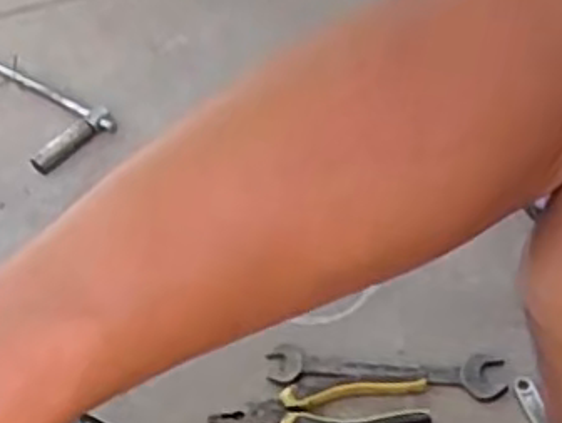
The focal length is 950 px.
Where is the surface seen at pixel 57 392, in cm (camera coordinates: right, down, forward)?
(-6.5, 5.3, 27.4)

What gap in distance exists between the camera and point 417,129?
0.29 meters

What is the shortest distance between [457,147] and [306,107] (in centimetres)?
4.8

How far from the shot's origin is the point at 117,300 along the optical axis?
0.28 meters

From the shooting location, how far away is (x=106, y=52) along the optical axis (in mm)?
1202

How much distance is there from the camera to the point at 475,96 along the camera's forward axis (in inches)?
11.30

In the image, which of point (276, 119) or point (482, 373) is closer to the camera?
point (276, 119)

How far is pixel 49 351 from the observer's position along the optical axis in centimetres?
27.4

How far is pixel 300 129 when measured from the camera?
28.8 cm

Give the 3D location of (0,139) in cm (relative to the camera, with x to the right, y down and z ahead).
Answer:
(-32.8, -8.3, 113.5)

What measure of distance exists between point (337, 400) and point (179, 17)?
59.1 centimetres

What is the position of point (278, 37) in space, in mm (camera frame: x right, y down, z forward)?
(-2, -216, 1214)

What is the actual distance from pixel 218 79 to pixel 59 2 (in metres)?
0.25

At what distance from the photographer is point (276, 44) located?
121.3cm

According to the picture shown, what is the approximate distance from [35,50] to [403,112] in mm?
994

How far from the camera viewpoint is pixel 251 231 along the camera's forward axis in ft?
0.94

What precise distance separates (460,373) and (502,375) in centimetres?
3.8

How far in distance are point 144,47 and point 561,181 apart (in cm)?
94.9

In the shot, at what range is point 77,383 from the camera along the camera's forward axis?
0.28m
